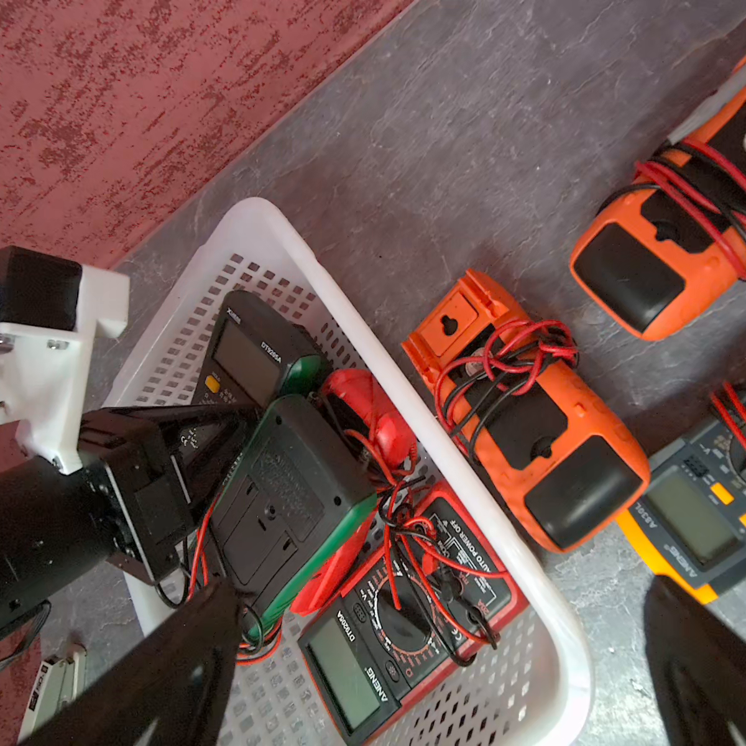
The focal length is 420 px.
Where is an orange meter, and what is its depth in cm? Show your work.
Pixel: (559, 457)
Edge pixels: (433, 310), (611, 520)
Apparent size = √((611 - 433)² + (520 - 310)²) = 275 px
Real size ≈ 16.6 cm
Distance = focal length · real size / apparent size = 420 · 16.6 / 275 = 25.4 cm
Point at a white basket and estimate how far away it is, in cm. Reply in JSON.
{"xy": [518, 697], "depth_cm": 20.5}
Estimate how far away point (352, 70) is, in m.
0.40
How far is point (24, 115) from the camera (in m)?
0.39
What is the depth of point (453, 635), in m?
0.26
